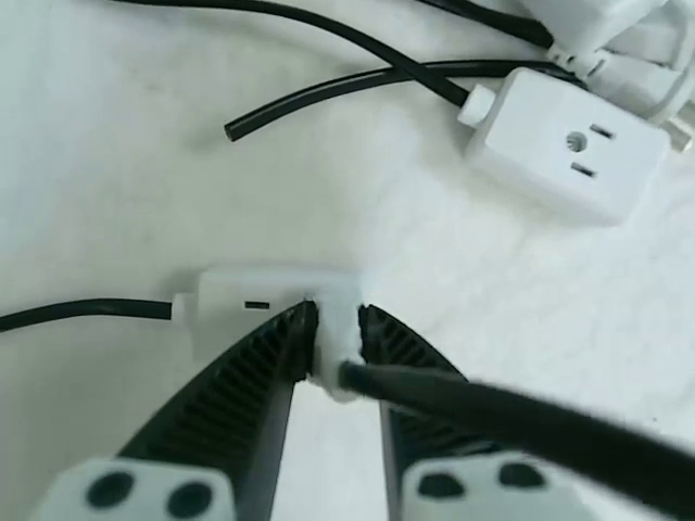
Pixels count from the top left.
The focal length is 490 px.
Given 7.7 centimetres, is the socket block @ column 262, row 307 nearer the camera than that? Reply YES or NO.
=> NO
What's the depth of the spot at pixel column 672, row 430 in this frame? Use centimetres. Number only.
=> 14.5
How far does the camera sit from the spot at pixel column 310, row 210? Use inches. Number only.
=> 5.4
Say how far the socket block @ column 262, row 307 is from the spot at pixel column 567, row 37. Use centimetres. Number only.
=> 10.9
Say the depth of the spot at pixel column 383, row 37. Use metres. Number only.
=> 0.135
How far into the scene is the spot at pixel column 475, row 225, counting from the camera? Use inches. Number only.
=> 5.5
